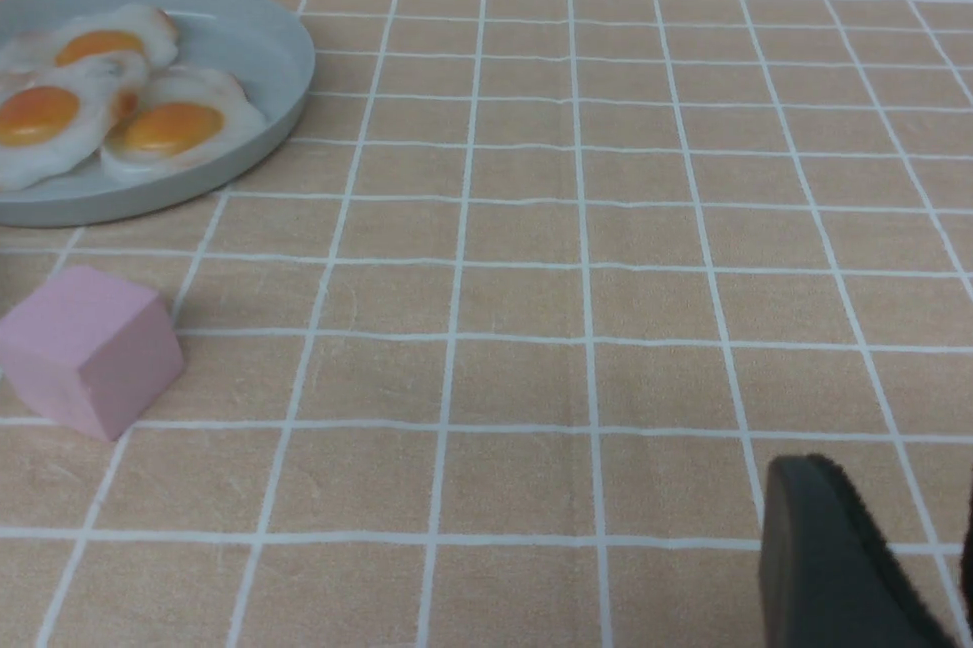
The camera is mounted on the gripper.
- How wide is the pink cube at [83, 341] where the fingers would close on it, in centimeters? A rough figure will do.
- Looks like 5 centimeters.
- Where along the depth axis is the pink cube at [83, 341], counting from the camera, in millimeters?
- 260 millimeters or so.
